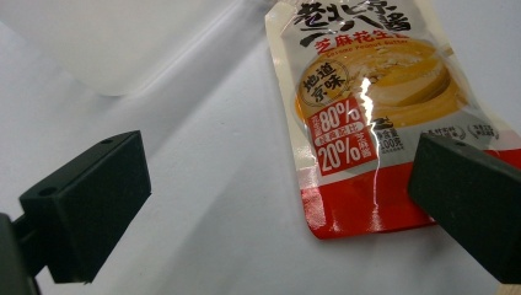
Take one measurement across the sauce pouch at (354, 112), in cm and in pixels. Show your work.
Real span ≈ 8.4 cm
Opposite edges: (289, 126), (469, 88)
Span in the image = √((469 - 289)² + (126 - 88)²) = 184 px
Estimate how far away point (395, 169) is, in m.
0.100
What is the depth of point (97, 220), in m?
0.066
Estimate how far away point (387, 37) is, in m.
0.131
